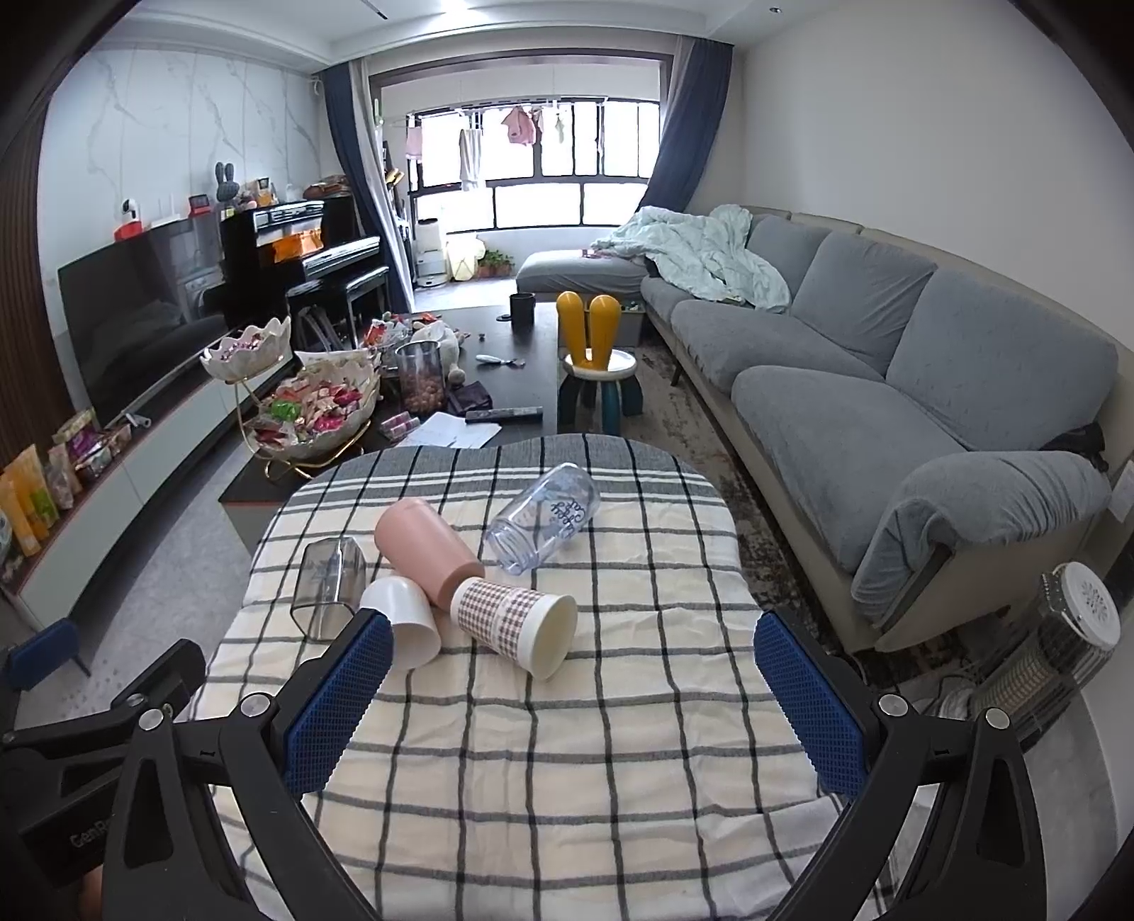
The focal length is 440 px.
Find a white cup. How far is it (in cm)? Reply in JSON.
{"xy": [391, 596], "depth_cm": 33.2}
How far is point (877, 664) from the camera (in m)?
0.765
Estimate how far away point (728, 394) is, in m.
1.212
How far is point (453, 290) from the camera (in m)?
3.837
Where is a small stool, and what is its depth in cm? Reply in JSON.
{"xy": [624, 365], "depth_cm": 148.8}
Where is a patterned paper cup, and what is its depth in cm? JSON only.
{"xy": [525, 625], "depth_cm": 31.3}
